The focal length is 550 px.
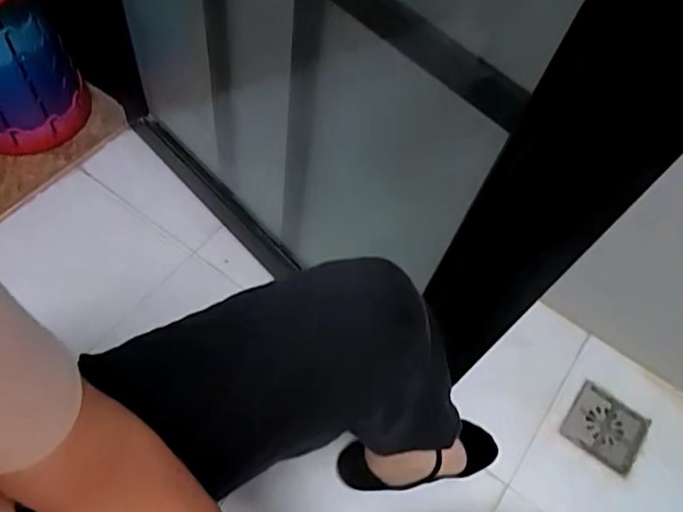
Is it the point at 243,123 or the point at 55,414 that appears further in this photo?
the point at 243,123

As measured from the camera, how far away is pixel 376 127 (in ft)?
2.431

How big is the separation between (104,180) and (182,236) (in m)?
0.184

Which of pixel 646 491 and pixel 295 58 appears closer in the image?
pixel 295 58

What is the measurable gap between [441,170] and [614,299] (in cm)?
31.2

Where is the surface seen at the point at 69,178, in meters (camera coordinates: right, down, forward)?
(-0.489, -0.139, 0.953)

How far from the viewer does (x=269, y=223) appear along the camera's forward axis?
94.8 cm

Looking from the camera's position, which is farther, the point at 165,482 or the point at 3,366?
the point at 165,482

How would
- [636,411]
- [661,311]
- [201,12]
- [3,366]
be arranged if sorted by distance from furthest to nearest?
[636,411] → [661,311] → [201,12] → [3,366]

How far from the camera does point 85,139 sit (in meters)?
1.002

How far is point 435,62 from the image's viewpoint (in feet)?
1.266

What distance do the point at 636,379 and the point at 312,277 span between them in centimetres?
69.7

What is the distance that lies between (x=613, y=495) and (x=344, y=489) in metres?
0.382

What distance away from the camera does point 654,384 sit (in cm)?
89.8

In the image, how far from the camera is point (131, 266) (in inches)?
35.59

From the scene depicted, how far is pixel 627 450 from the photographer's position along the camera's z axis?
2.748 ft

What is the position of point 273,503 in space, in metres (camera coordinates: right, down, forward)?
(-0.099, 0.359, 0.787)

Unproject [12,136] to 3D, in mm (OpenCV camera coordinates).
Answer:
(-569, -206, 909)

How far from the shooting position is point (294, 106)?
0.711 m

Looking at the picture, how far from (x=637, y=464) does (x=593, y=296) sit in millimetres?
250

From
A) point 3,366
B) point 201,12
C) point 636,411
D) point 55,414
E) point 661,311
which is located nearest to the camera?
point 3,366

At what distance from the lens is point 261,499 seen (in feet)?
2.580

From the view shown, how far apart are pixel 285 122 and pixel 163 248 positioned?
1.093 ft
